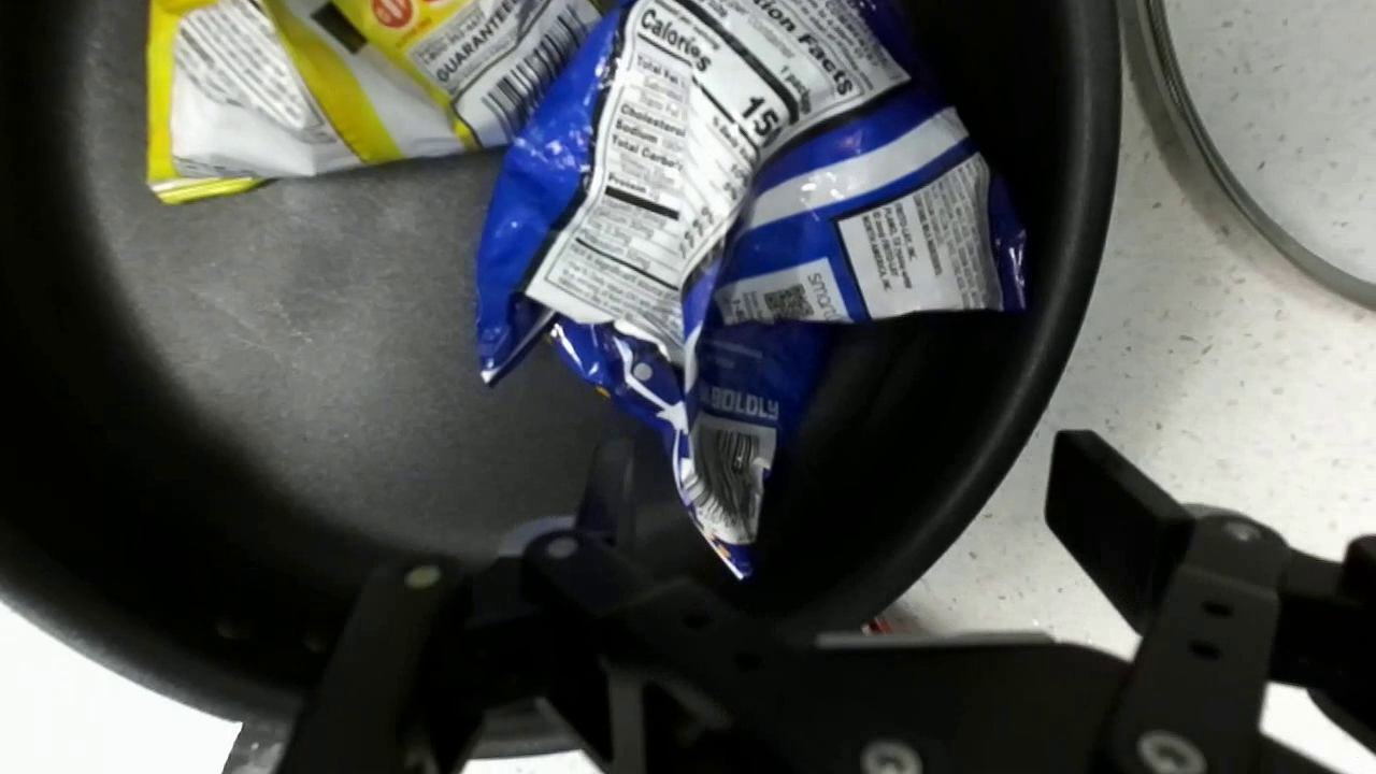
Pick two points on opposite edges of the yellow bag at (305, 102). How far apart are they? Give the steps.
Physical size ≈ 8.6 cm
Edge pixels: (147, 102), (534, 102)
Size in the image = 534 - 147 = 387 px
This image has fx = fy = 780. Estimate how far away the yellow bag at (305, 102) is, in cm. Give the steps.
Depth = focal length * physical size / size in the image = 780 * 8.6 / 387 = 17.3 cm
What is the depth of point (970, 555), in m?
0.264
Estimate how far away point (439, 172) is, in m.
0.213
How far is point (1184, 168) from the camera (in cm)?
24.1
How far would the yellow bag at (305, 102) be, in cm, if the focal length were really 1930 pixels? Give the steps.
Depth = focal length * physical size / size in the image = 1930 * 8.6 / 387 = 42.9 cm
